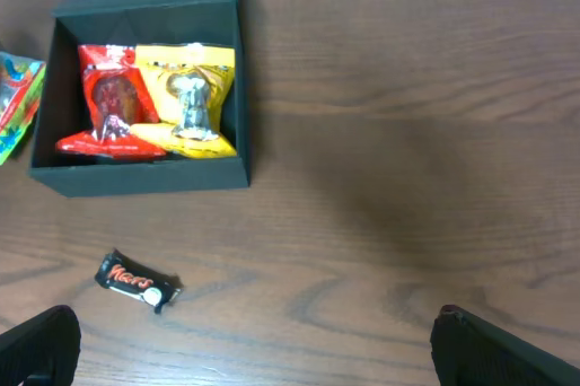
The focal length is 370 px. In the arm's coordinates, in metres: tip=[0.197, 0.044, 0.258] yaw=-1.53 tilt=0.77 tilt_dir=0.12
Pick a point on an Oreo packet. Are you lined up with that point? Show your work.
Oreo packet: at (124, 277)
Spot straight below the gripper: (274, 330)
Gap right in the image ≈ -0.144 m
Gap up in the image ≈ 0.049 m
Image right, in the arm's axes = (cos(yaw), sin(yaw)) = (cos(-1.53), sin(-1.53)) = (0.041, -0.999)
Image up, in the arm's axes = (-sin(yaw), cos(yaw)) = (0.999, 0.041)
Move = gap right × image right + gap up × image up = -0.144 × (0.041, -0.999) + 0.049 × (0.999, 0.041) = (0.043, 0.146) m
Goal = tip + move = (0.197, 0.044) + (0.043, 0.146) = (0.240, 0.190) m
Distance to move = √(0.043² + 0.146²) = 0.152 m
Lined up (within 0.02 m)? 0.152 ≥ 0.02, so no
